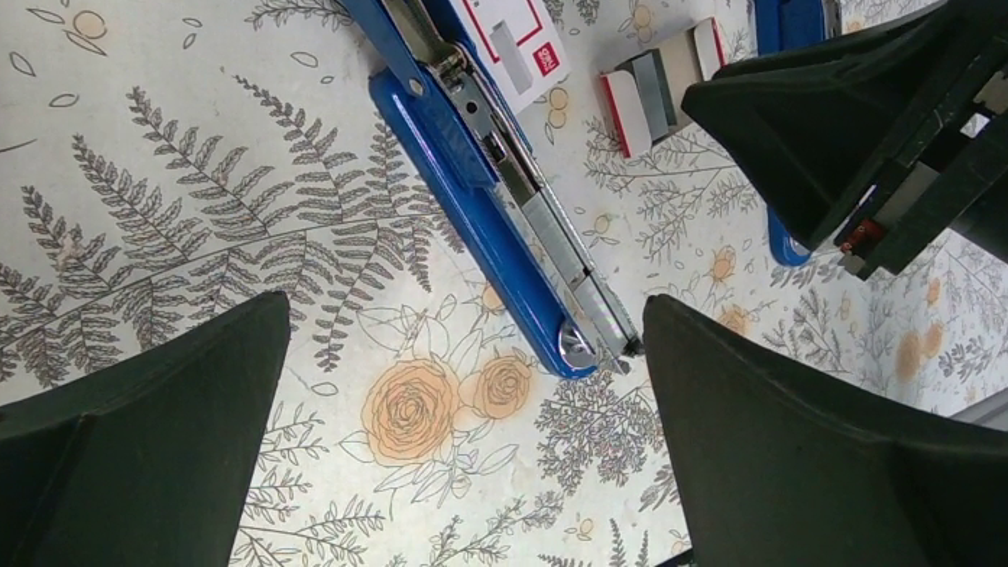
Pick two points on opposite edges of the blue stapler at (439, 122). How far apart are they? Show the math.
Real span ≈ 3.6 cm
Edge pixels: (402, 143), (497, 90)
Span in pixels = √((497 - 402)² + (143 - 90)²) = 109 px
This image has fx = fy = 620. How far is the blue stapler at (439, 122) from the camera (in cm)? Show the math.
Depth = focal length × real span / span in pixels = 620 × 3.6 / 109 = 20.5 cm
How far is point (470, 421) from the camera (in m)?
0.244
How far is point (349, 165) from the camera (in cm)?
20.7
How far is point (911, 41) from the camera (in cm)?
16.1
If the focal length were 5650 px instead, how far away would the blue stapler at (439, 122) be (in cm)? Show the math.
Depth = focal length × real span / span in pixels = 5650 × 3.6 / 109 = 186.6 cm
